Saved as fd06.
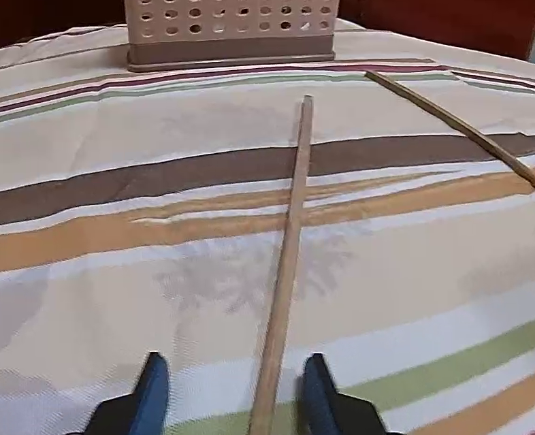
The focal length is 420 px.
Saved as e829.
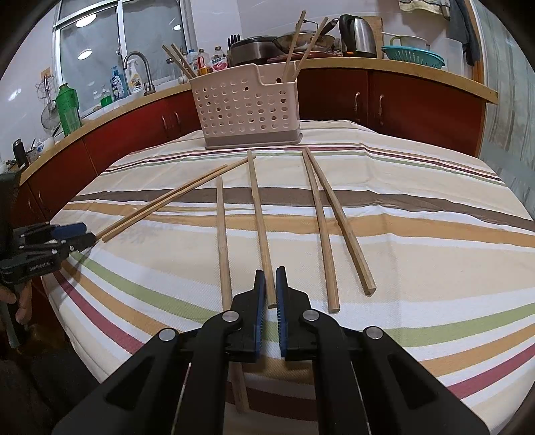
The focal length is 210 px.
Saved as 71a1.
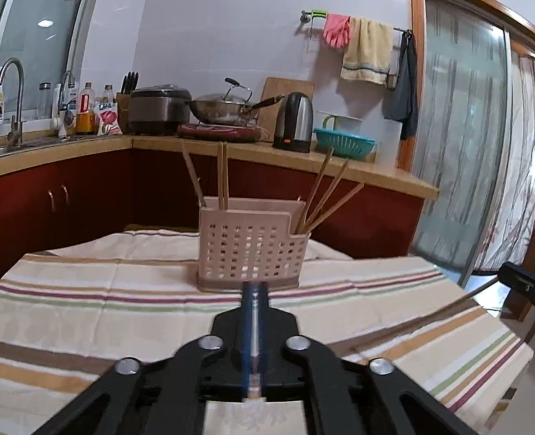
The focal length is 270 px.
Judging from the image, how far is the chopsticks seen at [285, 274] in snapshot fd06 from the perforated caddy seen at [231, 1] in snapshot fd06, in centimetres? approx. 24.3 cm
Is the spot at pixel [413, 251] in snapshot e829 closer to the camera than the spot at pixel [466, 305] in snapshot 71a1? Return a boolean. true
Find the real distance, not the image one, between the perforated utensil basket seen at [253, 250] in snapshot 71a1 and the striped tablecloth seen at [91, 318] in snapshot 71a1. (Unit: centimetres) approx. 27.3 cm
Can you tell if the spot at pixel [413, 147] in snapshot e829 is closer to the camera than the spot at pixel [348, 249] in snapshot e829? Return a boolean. false
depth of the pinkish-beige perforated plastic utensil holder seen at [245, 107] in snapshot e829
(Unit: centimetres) approx. 29.3 cm
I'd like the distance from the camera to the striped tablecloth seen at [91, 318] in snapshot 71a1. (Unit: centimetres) approx. 30.1 cm
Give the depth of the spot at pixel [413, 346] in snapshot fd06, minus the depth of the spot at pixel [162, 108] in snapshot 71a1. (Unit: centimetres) -89.3 cm
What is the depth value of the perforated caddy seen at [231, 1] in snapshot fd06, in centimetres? approx. 30.2 cm
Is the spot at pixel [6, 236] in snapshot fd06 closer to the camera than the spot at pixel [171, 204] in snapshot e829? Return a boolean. true
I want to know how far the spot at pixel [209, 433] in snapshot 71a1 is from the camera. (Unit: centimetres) approx. 19.3 cm
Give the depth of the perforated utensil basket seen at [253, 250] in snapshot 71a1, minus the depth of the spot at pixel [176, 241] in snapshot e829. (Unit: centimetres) 24.2 cm
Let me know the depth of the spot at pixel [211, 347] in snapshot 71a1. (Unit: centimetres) approx. 7.4 cm
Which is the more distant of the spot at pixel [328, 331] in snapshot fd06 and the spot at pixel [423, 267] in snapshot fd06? the spot at pixel [423, 267] in snapshot fd06
